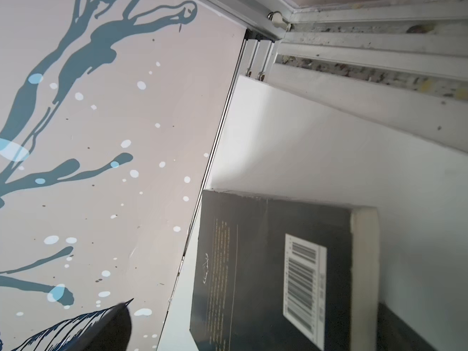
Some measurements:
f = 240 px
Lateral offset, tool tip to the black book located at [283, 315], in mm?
16 mm right
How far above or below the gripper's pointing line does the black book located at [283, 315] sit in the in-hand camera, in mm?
23 mm down
